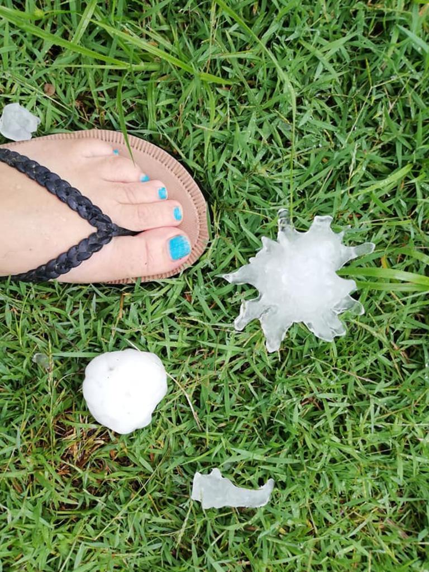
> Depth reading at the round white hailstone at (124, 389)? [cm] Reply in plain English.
The camera is 48.6 cm from the round white hailstone at (124, 389).
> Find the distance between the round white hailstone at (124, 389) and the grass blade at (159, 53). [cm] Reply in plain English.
roughly 20.6 cm
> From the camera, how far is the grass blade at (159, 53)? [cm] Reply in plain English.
It's 47.8 cm away.
